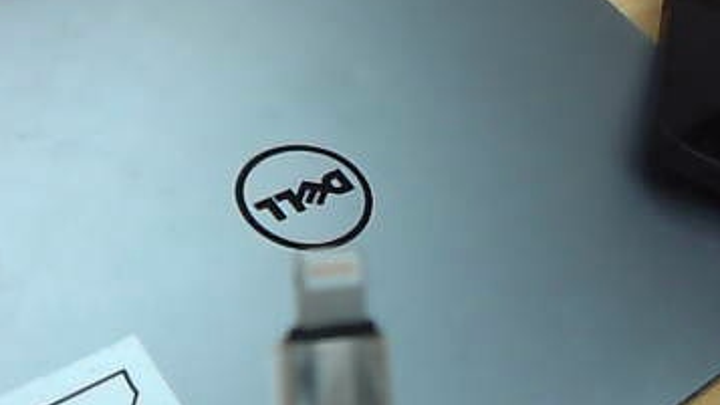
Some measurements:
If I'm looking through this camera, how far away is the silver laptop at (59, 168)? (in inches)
10.1in
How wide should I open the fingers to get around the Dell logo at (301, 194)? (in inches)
1.6in
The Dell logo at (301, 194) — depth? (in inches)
10.7in
